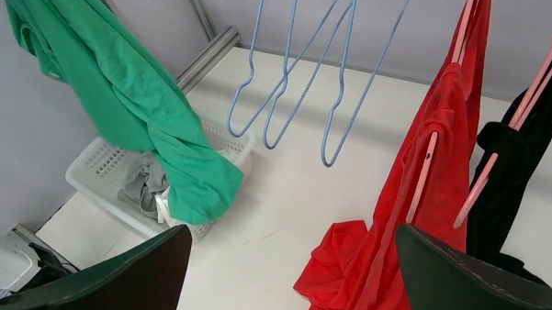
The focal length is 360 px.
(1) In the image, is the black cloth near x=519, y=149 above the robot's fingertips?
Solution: Yes.
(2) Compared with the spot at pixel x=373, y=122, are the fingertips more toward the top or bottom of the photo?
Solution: Bottom.
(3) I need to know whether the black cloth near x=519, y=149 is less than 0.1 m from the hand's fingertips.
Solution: No.
